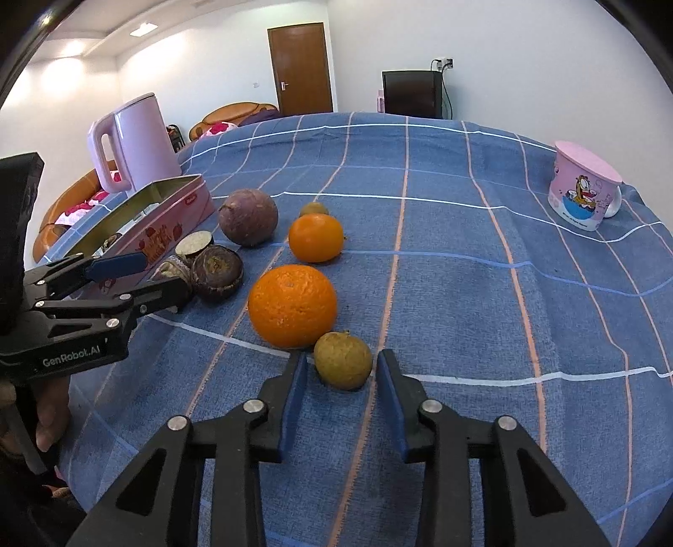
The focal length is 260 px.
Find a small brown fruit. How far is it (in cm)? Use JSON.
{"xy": [343, 360], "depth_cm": 10.5}
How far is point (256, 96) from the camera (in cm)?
303.2
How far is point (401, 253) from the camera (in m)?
0.18
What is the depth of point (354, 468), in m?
0.09
